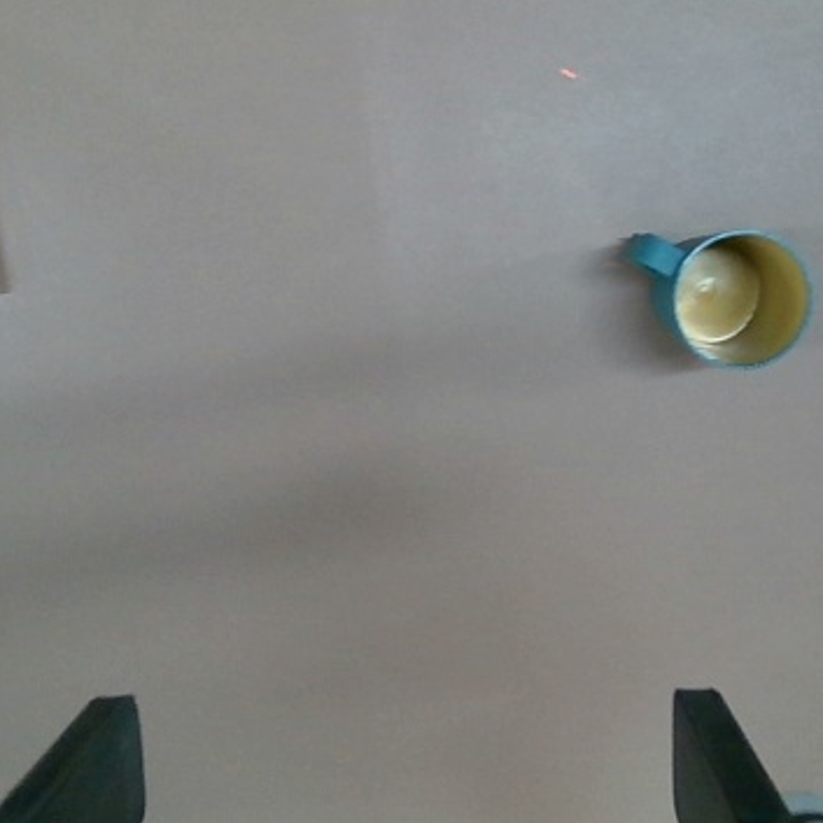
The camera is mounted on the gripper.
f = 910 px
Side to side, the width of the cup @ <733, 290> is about 0.097 m.
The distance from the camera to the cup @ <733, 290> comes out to 0.610 m.
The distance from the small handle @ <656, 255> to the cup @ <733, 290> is 0.072 m.
